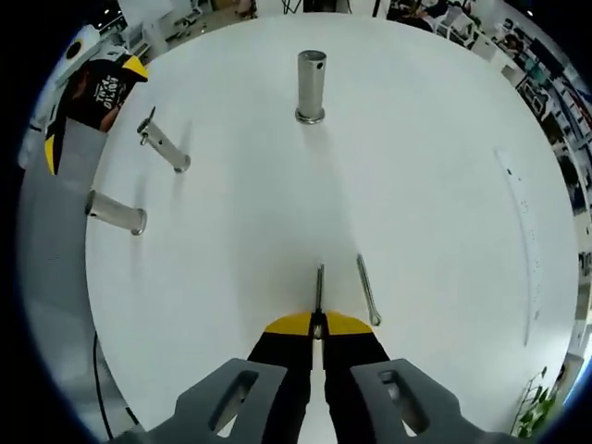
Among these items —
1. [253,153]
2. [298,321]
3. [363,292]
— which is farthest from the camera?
[253,153]

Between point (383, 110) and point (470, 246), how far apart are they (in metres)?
0.153

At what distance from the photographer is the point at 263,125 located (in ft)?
0.504

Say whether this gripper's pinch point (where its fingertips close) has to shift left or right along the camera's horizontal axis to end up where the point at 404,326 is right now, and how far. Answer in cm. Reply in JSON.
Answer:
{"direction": "right", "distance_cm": 6.6}

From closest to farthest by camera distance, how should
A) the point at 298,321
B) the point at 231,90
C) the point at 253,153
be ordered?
the point at 298,321
the point at 253,153
the point at 231,90

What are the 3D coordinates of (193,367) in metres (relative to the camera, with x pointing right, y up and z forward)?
(-0.094, -0.117, 0.108)

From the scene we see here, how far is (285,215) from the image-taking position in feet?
0.445

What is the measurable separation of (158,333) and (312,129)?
223 mm

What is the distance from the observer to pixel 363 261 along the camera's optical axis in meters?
0.129

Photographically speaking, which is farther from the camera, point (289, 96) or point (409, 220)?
point (289, 96)

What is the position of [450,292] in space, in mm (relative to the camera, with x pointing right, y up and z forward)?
(116, -55, 122)

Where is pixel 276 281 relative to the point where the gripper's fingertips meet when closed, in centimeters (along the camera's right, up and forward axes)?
(-2.6, 2.4, 0.0)

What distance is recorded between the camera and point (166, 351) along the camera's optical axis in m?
0.109

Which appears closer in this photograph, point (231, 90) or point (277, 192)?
point (277, 192)

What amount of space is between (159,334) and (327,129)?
23.2cm

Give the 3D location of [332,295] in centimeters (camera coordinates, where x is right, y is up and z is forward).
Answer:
(1.6, -4.6, 12.4)

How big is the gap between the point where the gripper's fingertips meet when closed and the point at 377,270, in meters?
0.053

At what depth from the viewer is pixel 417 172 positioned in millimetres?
145

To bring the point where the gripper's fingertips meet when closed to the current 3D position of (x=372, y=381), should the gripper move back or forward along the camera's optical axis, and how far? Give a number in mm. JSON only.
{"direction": "back", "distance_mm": 81}

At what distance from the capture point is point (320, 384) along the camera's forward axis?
0.354 feet

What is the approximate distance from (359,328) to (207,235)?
119 mm

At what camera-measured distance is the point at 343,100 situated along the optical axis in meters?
0.162

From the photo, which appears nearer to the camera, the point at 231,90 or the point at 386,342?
the point at 386,342

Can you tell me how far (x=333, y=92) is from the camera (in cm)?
16.4

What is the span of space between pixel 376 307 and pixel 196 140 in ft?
0.685

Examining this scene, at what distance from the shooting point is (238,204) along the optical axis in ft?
0.451

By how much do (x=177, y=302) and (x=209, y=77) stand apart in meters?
0.263
